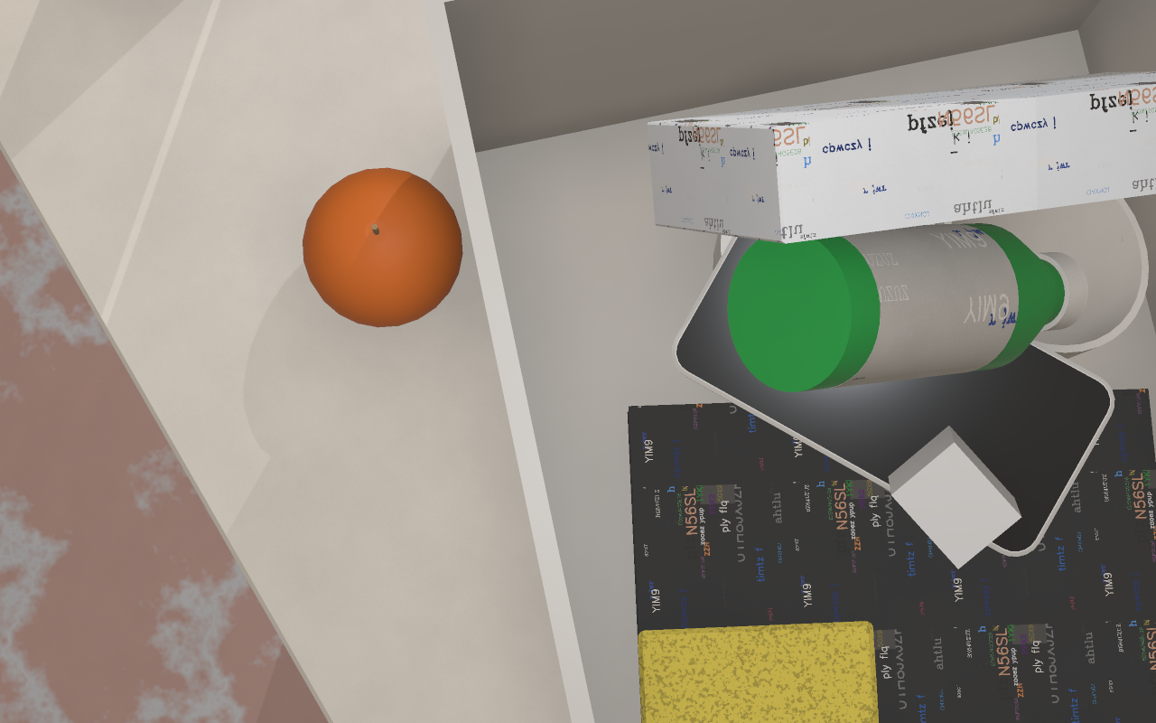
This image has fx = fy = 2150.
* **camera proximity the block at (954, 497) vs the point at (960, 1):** The block at (954, 497)
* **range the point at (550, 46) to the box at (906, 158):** 7.9 in
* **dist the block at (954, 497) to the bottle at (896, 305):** 3.9 in
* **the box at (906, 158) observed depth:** 27.1 in
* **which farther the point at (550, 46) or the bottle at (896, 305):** The point at (550, 46)
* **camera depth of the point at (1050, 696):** 35.6 in
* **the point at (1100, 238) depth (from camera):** 34.2 in
